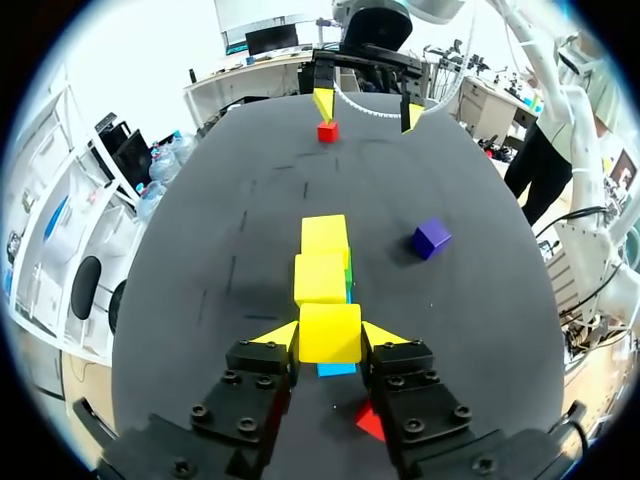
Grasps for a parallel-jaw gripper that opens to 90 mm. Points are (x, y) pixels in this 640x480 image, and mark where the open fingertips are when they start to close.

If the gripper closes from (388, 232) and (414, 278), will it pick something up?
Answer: No

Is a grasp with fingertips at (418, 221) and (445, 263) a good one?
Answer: Yes

